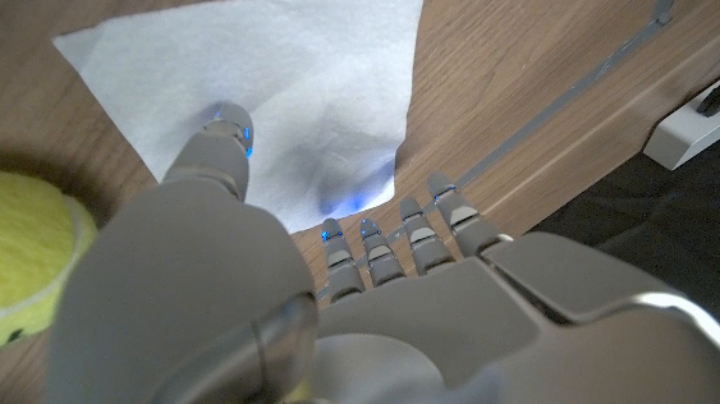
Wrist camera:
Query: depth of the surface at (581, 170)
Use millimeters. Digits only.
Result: 385
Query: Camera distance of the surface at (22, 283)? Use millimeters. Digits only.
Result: 96
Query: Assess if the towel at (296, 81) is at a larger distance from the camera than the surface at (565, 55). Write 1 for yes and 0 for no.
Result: 0
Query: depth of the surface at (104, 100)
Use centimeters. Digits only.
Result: 12.1
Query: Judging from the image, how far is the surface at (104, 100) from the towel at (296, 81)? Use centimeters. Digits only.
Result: 8.3
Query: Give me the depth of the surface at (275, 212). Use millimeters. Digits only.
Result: 202
